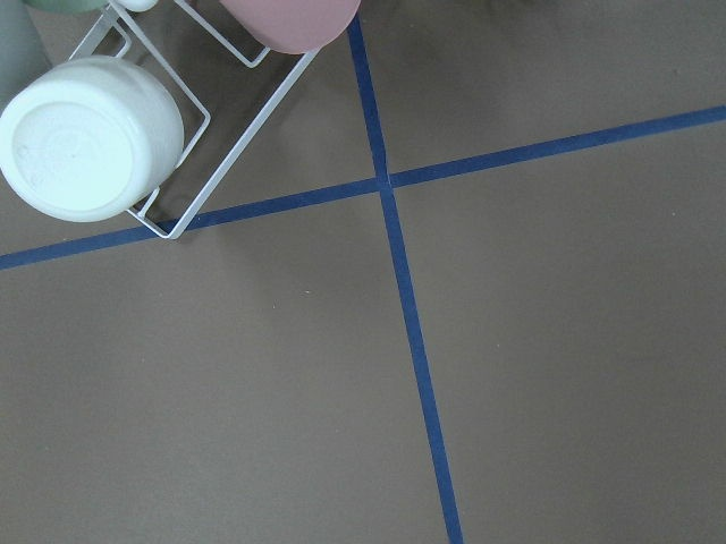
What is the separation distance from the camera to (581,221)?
358mm

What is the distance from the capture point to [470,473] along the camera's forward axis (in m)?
0.368

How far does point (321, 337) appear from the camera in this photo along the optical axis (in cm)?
37.0

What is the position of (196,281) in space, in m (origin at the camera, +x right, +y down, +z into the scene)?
(-0.118, 0.005, 0.372)

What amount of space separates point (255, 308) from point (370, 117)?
0.509 ft

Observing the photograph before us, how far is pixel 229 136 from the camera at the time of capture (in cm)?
36.6

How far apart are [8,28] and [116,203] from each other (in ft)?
0.397

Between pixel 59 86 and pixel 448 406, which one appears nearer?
pixel 59 86

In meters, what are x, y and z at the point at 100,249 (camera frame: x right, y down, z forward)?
(-0.187, -0.018, 0.375)

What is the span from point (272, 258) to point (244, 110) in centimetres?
10.5

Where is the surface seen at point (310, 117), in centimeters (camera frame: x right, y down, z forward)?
(-3.7, -10.9, 36.5)

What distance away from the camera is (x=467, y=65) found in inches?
14.11

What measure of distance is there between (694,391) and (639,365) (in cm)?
4.2

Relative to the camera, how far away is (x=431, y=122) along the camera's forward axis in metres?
0.361

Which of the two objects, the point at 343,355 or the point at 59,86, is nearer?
the point at 59,86

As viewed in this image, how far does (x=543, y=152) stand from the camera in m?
0.358

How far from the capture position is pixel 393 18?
14.16 inches

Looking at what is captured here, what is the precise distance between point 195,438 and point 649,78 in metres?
0.399

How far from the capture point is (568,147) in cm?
35.7

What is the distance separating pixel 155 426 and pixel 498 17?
1.218ft
